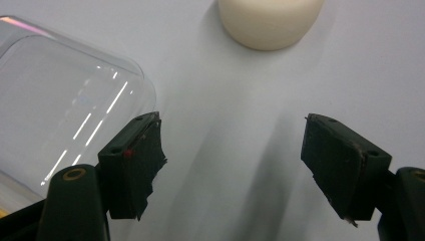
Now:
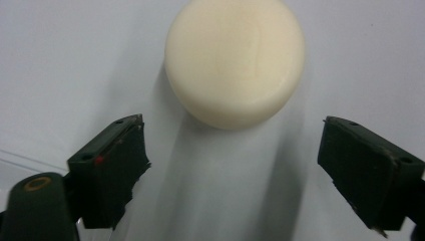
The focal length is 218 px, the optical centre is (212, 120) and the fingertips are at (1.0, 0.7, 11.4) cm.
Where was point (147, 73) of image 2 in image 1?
[200, 7]
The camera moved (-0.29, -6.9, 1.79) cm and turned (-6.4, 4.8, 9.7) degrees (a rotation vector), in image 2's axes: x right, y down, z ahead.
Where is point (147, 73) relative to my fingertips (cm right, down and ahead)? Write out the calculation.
Same point in image 1: (200, 7)
Lens distortion: small
Without the rotation = (200, 7) rotated by (6.4, -4.8, -9.7) degrees = (158, -22)
Parallax in y = -22 - 73 = -95 px
Pixels from centre = -22 - 120 = -142 px
Depth = (focal length × move down - pixels from centre × move ahead) / parallax = (218 × (-6.9) - (-142) × 1.79) / (-95) = (-1504.2 - (-254.18)) / (-95) = -1250.02 / (-95) = 13.2 cm
Right of the camera = (x - centre x) × depth / focal length = (147 - 212) × 13.2 / 218 = -3.9 cm
Down from the camera = (y - centre y) × depth / focal length = (73 - 120) × 13.2 / 218 = -2.8 cm
Offset = (right, down, depth) - fingertips = (-3.9, -2.8, 13.2) - (1.0, 0.7, 11.4) = (-4.9, -3.5, 1.8) cm
Between the fingers? no
